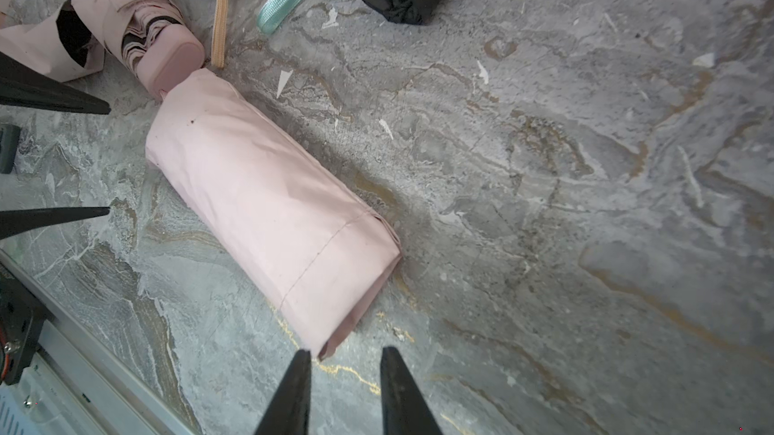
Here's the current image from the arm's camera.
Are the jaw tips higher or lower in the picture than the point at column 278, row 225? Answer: Lower.
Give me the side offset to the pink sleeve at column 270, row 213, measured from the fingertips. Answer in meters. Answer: Left: 0.039 meters.
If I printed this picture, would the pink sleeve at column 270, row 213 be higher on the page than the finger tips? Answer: Yes.
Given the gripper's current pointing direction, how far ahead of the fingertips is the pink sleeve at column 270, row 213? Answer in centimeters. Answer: 6.2 centimeters.
